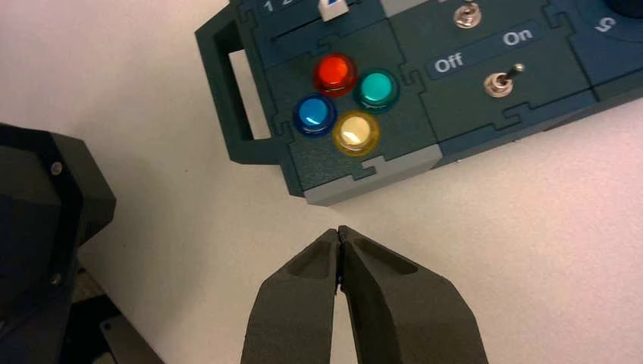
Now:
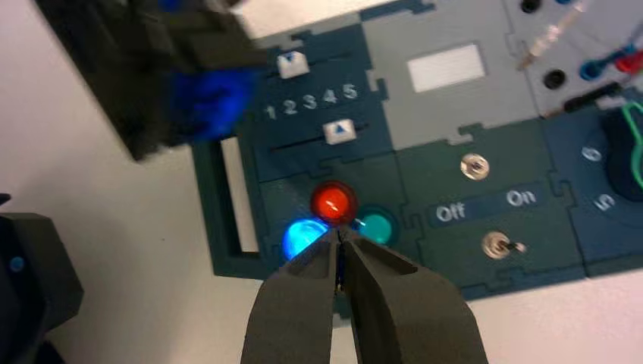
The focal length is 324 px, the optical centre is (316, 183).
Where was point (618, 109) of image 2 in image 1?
out of view
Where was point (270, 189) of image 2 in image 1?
[275, 74]
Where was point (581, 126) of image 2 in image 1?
out of view
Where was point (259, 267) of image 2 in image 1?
[272, 145]
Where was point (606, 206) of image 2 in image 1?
[606, 28]
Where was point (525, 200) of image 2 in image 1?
[522, 38]
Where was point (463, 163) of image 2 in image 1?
[456, 15]
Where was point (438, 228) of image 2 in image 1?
[438, 79]
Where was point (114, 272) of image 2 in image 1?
[145, 208]
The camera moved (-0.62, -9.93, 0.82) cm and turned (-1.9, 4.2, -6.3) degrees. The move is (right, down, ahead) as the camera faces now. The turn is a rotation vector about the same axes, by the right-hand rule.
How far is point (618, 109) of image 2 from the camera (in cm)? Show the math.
In image 1: out of view, so can't triangulate
Depth: about 19.4 cm
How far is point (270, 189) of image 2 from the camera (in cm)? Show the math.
In image 1: (275, 74)
Lens distortion: small
With the camera's turn undone = (275, 74) rotated by (1.9, -4.2, 6.3) degrees = (263, 55)
Parallax in y = 55 - 189 = -134 px
Pixels from centre = 55 - 183 = -128 px
Depth = (focal length * move down - pixels from centre * move ahead) / parallax = (324 * (-9.93) - (-128) * 0.82) / (-134) = (-3217.32 - (-104.96)) / (-134) = -3112.36 / (-134) = 23.2 cm
